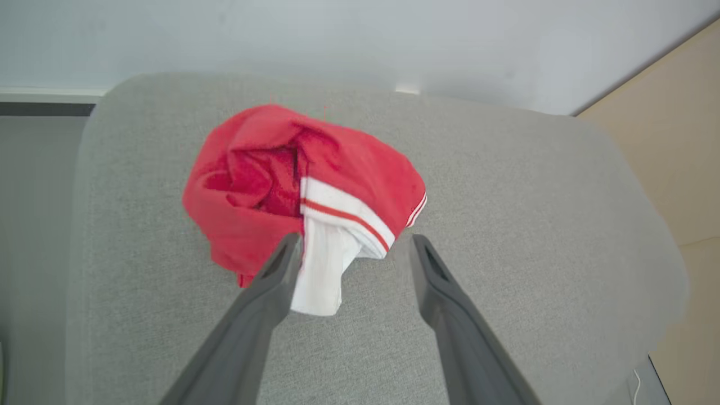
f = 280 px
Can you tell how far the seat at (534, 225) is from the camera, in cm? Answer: 34.6 centimeters.
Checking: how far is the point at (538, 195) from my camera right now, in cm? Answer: 37.3 centimeters.
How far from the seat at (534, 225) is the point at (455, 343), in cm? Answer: 34.1 centimeters.
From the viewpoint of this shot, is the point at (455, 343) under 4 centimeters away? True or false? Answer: False.
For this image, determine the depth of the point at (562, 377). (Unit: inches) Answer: 10.9 inches.
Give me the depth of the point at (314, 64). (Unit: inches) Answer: 22.1 inches.
